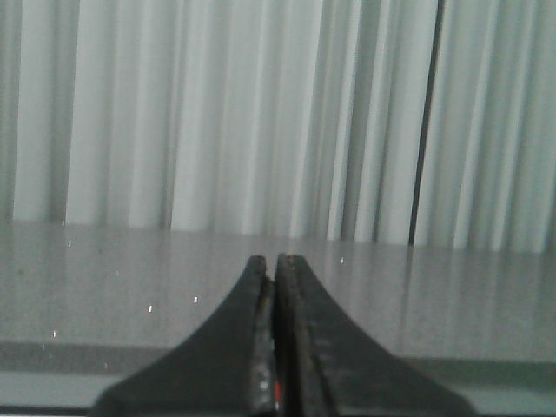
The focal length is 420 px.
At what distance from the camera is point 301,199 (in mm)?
1168

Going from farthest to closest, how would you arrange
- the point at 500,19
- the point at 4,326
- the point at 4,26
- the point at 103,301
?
1. the point at 500,19
2. the point at 4,26
3. the point at 103,301
4. the point at 4,326

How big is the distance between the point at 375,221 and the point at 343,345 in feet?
3.94

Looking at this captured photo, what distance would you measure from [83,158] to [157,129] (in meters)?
0.20

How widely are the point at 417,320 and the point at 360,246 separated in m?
0.48

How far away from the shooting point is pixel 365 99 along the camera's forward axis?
117.7 centimetres

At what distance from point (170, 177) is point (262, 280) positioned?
110.1 centimetres

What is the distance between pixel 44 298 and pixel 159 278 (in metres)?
0.18

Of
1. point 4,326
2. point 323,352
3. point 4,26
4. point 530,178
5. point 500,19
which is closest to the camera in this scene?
point 323,352

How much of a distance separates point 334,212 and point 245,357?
1139 millimetres

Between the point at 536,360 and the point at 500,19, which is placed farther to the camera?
the point at 500,19

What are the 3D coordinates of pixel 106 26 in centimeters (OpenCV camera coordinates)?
(-43.4, -41.0, 108.3)

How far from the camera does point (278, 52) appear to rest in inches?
44.87

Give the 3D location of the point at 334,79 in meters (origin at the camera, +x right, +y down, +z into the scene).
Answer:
(0.153, -0.299, 1.163)

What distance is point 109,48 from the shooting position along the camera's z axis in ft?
3.58

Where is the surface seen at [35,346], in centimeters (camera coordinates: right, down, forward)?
(-29.7, 19.2, 52.4)

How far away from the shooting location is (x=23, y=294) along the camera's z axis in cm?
65.0

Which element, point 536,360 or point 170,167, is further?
point 170,167

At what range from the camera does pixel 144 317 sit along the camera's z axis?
0.61 m

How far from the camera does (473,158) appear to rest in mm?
1202

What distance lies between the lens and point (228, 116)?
115.7 centimetres

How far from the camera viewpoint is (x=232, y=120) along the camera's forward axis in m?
1.16

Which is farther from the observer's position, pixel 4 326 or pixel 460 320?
pixel 460 320
